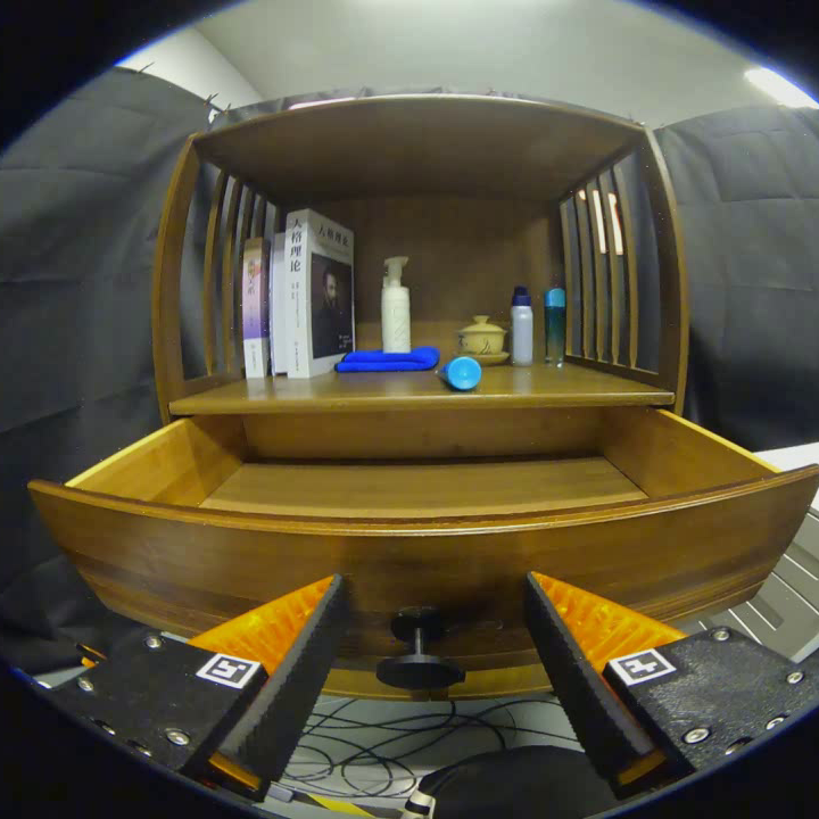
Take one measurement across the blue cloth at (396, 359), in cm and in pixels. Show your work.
Physical size ≈ 13.8 cm
Endpoints: (341, 361), (439, 358)
Size in pixels = √((439 - 341)² + (361 - 358)²) = 98 px
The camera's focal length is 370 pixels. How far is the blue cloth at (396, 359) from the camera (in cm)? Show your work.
Distance from the camera = focal length × physical size / size in pixels = 370 × 13.8 / 98 = 52.1 cm
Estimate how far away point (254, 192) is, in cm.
42.3
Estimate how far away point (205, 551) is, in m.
0.134
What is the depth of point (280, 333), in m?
0.476
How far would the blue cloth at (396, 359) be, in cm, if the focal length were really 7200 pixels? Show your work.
Distance from the camera = focal length × physical size / size in pixels = 7200 × 13.8 / 98 = 1013.9 cm
